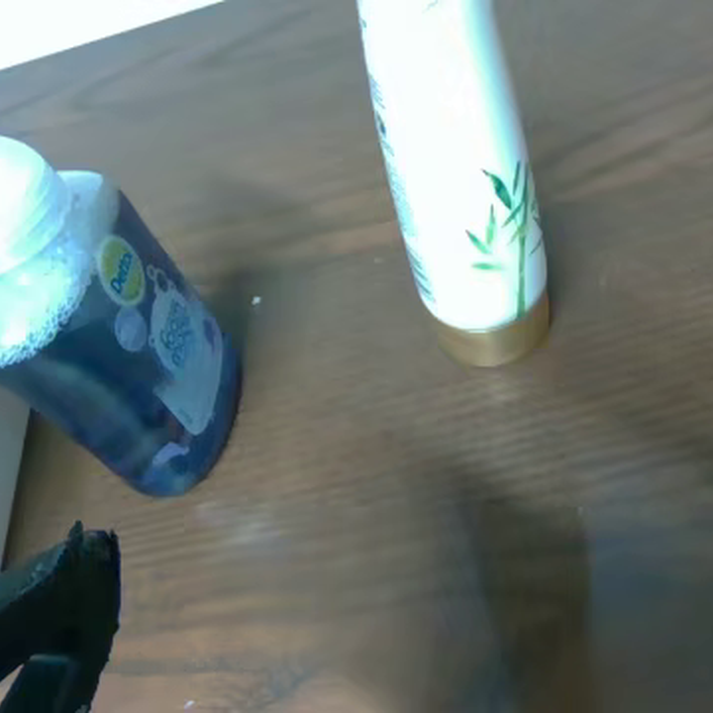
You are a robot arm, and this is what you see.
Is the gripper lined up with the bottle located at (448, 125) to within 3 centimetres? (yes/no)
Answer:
No
